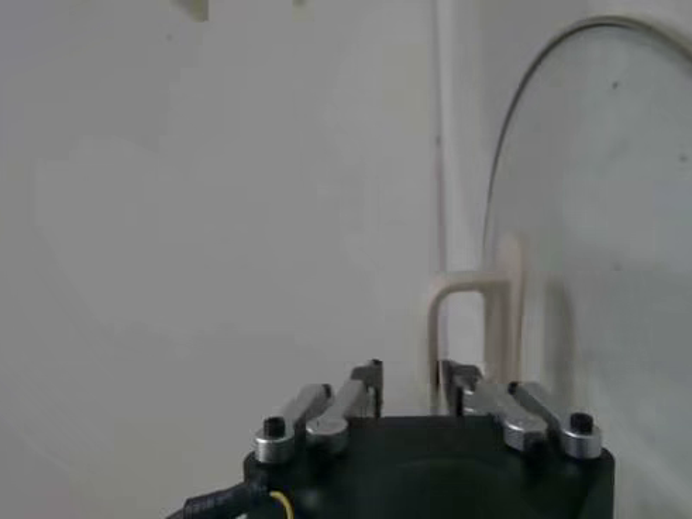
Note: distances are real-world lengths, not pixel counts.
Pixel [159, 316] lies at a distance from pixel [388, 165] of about 35.0 centimeters.
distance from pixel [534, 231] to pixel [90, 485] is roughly 69.3 centimeters
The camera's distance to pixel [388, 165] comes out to 56.9 centimeters.
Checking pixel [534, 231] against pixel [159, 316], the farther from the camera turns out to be pixel [159, 316].
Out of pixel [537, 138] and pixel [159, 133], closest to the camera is pixel [537, 138].
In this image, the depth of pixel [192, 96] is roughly 57.4 centimeters.
